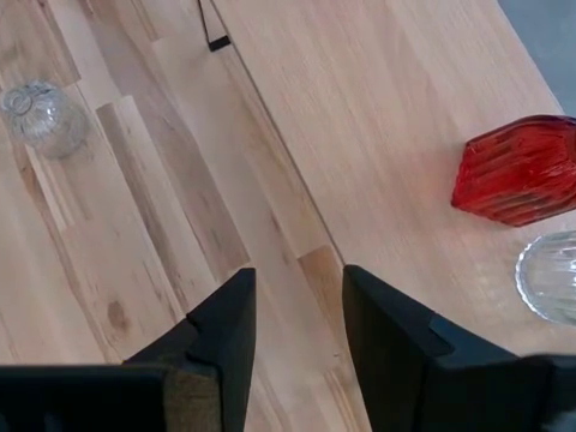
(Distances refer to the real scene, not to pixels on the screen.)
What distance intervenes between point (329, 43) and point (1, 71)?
0.39 meters

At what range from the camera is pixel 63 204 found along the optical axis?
41.1 centimetres

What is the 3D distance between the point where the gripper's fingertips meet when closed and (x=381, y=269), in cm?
17.8

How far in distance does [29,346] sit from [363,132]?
0.39 meters

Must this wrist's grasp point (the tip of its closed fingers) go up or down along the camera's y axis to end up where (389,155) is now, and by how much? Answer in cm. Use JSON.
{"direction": "up", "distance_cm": 6.3}

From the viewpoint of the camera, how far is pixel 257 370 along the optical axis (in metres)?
0.40

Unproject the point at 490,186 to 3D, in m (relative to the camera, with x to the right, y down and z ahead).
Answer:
(0.126, -0.018, 0.250)

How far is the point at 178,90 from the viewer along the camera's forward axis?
1.431ft

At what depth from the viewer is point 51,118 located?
0.38 m

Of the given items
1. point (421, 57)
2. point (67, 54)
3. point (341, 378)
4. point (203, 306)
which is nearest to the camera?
point (203, 306)

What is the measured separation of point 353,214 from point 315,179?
0.121ft

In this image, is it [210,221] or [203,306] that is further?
[210,221]

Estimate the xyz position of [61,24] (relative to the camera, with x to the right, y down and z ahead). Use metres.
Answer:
(-0.266, -0.225, 0.438)

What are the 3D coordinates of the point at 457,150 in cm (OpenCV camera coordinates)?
(12.3, -4.7, 29.0)

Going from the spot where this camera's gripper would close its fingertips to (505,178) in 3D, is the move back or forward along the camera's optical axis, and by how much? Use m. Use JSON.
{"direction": "forward", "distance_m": 0.129}

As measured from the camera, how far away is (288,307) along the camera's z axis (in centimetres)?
41.1

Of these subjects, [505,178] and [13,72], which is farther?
[13,72]

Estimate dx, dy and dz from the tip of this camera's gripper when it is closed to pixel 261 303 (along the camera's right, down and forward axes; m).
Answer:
(-0.032, 0.073, 0.301)

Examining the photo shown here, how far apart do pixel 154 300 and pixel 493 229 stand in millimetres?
321

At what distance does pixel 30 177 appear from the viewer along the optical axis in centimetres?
41.2

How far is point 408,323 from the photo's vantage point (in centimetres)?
7.3

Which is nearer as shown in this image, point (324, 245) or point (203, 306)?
point (203, 306)

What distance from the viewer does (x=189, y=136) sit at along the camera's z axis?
1.410ft

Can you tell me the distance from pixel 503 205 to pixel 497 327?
0.281 ft

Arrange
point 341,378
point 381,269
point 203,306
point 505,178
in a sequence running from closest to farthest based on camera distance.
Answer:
point 203,306 < point 505,178 < point 381,269 < point 341,378

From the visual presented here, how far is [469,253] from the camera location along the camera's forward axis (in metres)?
0.28

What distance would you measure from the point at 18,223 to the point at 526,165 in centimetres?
46.5
